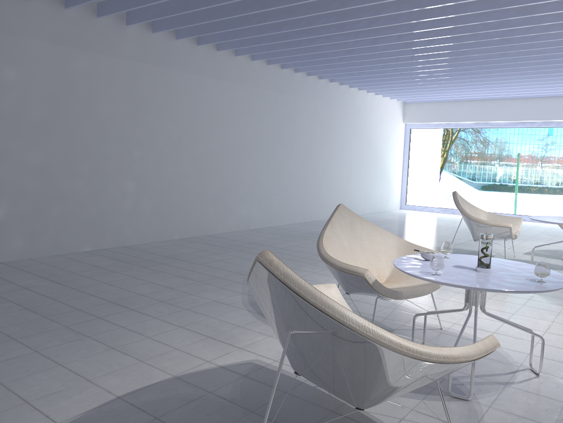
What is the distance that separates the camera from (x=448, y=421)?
179cm

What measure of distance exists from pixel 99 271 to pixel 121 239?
1262 mm

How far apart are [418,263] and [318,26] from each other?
11.1ft

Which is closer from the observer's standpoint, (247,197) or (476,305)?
(476,305)

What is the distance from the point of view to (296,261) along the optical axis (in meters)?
5.09

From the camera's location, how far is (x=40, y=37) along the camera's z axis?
184 inches

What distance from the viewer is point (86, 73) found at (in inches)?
200

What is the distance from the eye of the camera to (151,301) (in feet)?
11.6

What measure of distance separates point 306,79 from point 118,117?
145 inches

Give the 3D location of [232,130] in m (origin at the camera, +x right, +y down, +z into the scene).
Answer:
(-0.69, -1.14, 6.84)

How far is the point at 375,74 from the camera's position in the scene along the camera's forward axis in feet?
25.5

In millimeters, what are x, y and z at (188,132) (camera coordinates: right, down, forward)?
(-1183, -1008, 6227)

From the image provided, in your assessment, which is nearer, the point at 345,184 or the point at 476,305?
the point at 476,305

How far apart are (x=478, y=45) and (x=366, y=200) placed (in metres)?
4.75

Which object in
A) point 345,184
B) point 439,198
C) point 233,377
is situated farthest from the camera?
point 439,198

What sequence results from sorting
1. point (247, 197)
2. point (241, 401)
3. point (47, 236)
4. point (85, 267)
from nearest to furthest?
point (241, 401)
point (85, 267)
point (47, 236)
point (247, 197)

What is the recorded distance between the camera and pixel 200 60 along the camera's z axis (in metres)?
6.28

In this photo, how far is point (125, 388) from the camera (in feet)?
7.20

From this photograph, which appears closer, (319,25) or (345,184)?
(319,25)

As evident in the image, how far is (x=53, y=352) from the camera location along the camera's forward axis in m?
2.56

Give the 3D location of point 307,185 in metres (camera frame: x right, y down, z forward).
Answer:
(0.44, -0.45, 8.41)

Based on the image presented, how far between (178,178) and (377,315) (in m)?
3.60

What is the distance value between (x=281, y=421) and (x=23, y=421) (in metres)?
1.01
